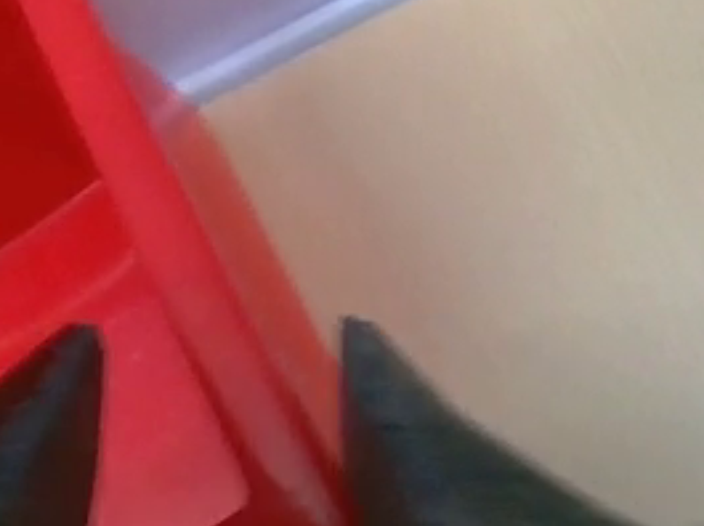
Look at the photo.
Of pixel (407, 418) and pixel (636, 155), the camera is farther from pixel (636, 155).
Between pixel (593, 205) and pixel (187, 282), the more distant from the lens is pixel (593, 205).
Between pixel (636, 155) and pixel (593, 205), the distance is 1.2cm.
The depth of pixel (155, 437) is 21.5cm.
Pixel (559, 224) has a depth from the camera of 20.3cm.
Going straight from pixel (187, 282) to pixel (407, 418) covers 4.2cm.
